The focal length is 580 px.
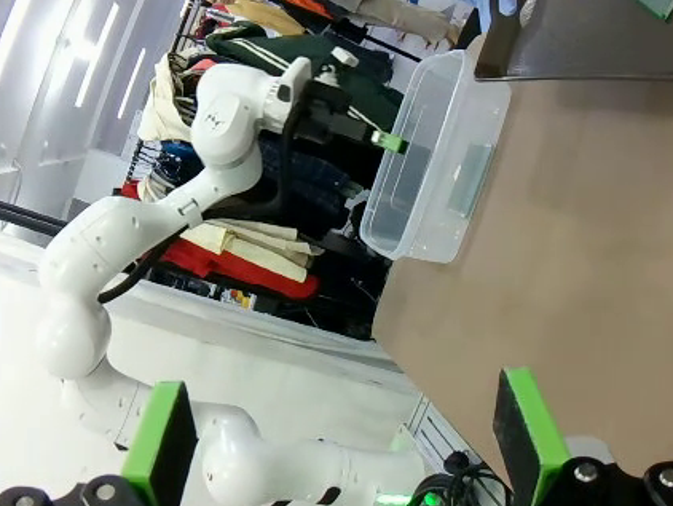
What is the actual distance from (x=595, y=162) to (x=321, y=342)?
1854 mm

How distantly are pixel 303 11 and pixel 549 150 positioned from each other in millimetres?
3062

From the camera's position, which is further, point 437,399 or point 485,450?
point 437,399

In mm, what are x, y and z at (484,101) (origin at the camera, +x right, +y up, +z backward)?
(215, 219, -797)

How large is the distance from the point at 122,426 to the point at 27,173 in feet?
13.311

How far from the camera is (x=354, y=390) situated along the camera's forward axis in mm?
2092

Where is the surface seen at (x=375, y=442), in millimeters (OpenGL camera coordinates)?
(151, -738, -2149)

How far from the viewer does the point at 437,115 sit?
931mm

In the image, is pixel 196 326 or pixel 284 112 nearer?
pixel 284 112

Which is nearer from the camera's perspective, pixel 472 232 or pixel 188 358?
pixel 472 232

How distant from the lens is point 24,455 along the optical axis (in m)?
1.872

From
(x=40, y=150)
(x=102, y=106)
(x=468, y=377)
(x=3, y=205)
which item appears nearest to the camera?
(x=468, y=377)

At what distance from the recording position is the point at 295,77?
817mm

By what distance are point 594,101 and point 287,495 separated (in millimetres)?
758

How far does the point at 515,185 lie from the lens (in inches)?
29.73

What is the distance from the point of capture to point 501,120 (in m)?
0.826

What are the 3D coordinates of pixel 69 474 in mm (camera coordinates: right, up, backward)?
(-1015, -858, -1926)

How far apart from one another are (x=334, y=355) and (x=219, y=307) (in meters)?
0.510

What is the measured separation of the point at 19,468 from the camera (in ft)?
6.163

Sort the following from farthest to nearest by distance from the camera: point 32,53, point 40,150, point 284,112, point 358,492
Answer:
1. point 40,150
2. point 32,53
3. point 358,492
4. point 284,112

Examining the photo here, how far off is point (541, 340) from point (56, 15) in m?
4.059

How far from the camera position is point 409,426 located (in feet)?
3.606

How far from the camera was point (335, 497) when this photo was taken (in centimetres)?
93.1
